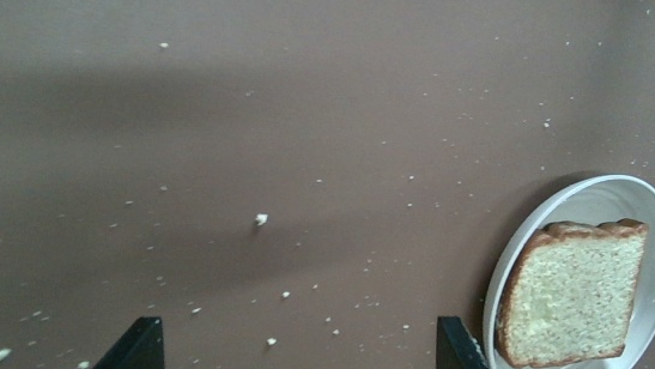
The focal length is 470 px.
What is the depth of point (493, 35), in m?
0.302
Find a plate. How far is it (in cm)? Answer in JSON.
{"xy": [616, 197], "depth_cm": 36.9}
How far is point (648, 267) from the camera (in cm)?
39.8
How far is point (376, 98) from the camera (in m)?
0.277
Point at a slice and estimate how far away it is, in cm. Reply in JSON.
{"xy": [564, 313], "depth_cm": 34.7}
